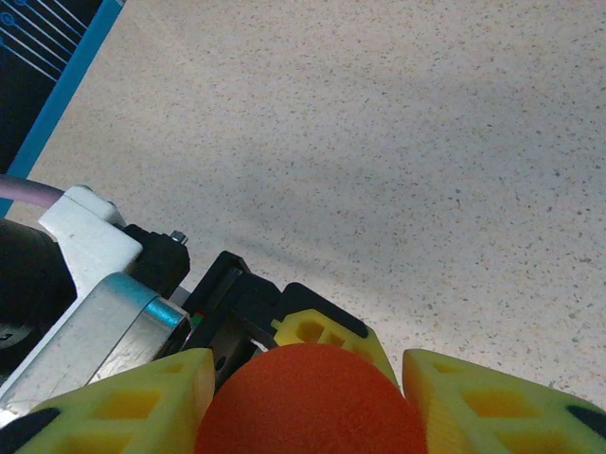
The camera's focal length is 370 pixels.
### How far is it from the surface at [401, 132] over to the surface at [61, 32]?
61.4 cm

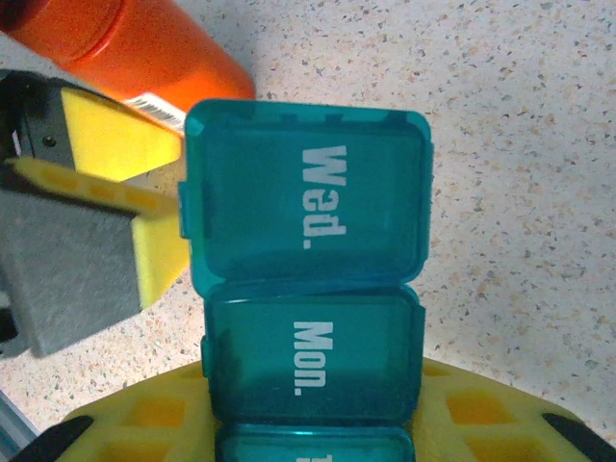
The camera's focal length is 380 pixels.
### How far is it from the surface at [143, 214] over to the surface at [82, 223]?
1.7 cm

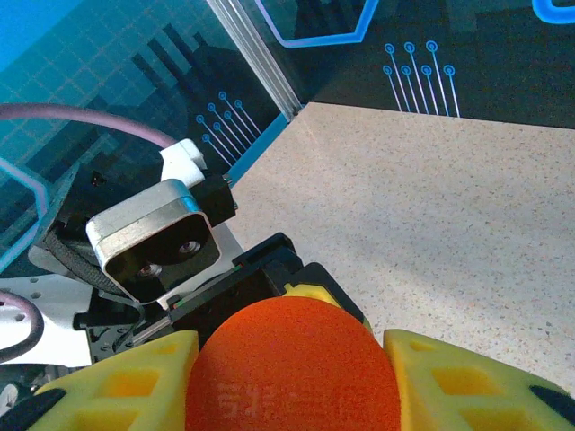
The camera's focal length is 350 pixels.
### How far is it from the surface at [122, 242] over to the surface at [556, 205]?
45.7 cm

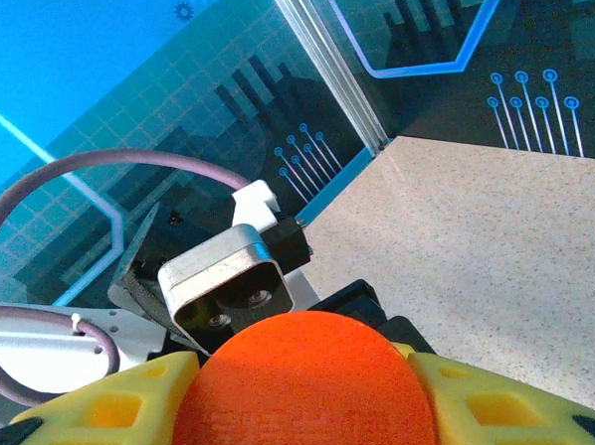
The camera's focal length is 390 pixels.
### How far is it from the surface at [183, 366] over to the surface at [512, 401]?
6.5 cm

